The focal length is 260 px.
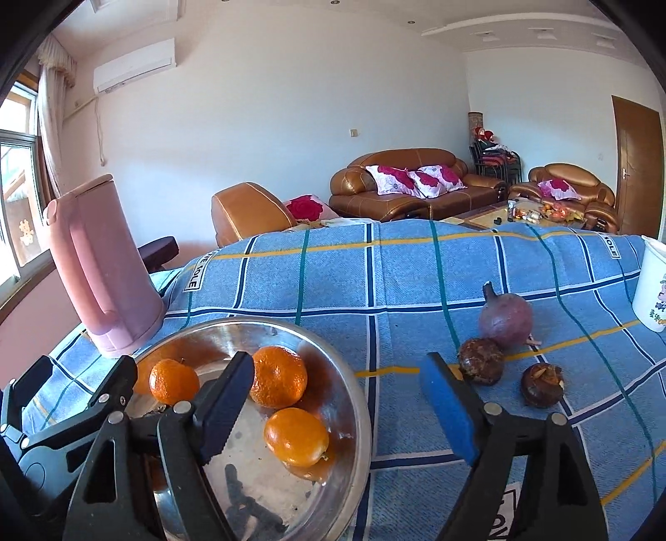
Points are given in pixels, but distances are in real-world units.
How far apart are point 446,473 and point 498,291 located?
0.20m

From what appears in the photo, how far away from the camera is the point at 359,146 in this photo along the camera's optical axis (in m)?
2.53

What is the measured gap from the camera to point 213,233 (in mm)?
2143

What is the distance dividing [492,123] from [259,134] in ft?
11.89

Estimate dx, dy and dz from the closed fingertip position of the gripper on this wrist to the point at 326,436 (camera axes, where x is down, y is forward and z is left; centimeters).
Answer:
(5.5, 0.8, 0.7)

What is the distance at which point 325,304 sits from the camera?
27.8cm

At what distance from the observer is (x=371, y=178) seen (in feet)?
7.45

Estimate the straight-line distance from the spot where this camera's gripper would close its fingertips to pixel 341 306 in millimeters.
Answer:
144

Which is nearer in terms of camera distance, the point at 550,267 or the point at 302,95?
the point at 550,267

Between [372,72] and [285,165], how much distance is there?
64.91 inches

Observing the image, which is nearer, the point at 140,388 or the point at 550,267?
the point at 140,388

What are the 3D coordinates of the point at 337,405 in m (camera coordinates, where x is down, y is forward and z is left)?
(0.079, 0.156, -0.001)

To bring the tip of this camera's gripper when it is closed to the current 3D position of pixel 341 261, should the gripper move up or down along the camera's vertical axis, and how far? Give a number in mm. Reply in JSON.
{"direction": "up", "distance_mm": 65}

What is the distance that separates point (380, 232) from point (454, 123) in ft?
13.55

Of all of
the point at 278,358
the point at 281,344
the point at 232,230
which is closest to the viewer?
the point at 278,358

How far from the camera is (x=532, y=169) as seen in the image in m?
2.56

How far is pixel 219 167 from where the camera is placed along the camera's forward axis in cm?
194.1

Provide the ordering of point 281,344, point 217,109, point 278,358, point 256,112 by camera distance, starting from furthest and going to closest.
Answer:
point 256,112
point 217,109
point 281,344
point 278,358

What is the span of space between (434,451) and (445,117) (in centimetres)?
416.8

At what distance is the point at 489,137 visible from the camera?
114.82 inches

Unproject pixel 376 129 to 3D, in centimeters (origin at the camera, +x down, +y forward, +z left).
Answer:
(-182.6, 254.7, -46.6)

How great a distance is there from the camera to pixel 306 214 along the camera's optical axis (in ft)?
5.99

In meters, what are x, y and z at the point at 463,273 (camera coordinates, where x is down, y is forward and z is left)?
(-0.015, 0.257, -0.141)

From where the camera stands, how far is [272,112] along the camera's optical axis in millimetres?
1961

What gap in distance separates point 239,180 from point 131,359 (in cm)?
234.1

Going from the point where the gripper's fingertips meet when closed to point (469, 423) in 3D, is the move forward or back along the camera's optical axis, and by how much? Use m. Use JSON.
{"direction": "back", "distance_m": 0.064}

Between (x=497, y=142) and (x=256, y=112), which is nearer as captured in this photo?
(x=256, y=112)
